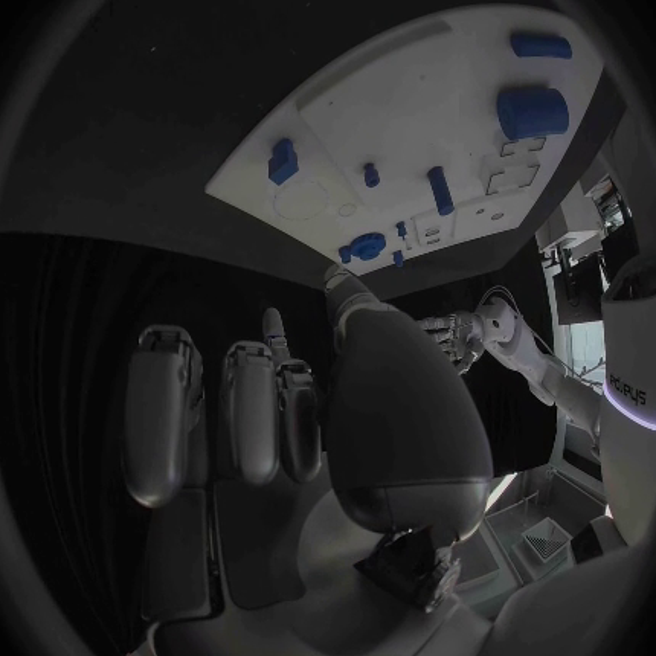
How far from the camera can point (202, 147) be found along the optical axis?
124mm

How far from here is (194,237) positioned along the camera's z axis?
0.747ft

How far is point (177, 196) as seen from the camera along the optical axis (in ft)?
0.517

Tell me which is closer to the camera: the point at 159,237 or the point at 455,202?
the point at 159,237

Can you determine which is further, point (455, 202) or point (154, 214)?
point (455, 202)

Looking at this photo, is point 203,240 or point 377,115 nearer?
point 377,115

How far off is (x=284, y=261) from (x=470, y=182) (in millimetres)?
308

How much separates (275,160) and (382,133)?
0.085 metres

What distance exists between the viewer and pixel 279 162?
135mm

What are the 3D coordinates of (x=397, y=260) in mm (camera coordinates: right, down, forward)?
(138, -108, 387)

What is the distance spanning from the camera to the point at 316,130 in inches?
4.79

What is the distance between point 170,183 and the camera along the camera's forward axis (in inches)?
5.55

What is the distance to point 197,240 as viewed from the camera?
23.5 cm

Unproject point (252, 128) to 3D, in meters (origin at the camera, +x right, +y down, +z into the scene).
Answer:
(-0.058, -0.127, 0.127)

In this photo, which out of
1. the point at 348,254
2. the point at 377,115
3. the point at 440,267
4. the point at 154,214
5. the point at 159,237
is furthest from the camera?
the point at 440,267

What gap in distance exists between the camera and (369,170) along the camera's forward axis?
0.518ft

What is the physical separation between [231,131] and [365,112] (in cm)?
10.2

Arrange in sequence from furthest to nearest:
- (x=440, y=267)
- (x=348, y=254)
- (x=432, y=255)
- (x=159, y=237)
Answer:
(x=440, y=267) → (x=432, y=255) → (x=348, y=254) → (x=159, y=237)

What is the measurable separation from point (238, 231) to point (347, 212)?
14.4cm

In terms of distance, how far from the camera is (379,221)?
28.1cm

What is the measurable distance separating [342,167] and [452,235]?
28.4 cm

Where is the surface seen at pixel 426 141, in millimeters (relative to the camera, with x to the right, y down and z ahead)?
(84, -126, 135)

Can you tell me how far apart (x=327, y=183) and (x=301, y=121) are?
0.074 meters
